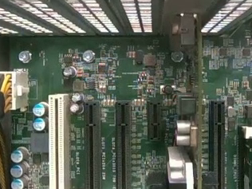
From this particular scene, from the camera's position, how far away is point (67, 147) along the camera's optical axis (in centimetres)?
20.8

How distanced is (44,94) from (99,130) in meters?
0.043

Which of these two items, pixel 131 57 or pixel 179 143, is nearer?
pixel 179 143

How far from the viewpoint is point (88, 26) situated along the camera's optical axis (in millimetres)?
170

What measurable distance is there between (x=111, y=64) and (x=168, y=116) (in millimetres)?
50

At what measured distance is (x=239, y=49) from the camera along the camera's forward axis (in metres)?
0.200

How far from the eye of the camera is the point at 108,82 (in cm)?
20.9

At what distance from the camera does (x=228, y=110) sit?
20.2cm

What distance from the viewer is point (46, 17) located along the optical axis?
14.7cm

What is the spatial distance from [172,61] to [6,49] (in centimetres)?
10.9

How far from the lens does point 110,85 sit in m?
0.209

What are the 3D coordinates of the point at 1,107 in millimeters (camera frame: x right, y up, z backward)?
(-64, -6, -172)

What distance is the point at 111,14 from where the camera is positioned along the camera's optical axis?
140mm

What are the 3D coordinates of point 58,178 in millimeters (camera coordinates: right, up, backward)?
(-41, -52, -203)

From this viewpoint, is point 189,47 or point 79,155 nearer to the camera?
point 189,47

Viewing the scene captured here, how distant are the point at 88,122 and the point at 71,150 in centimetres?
2.2

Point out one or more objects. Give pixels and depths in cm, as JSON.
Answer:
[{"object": "motherboard", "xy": [135, 84], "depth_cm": 20.7}]

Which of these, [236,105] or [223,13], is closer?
[223,13]
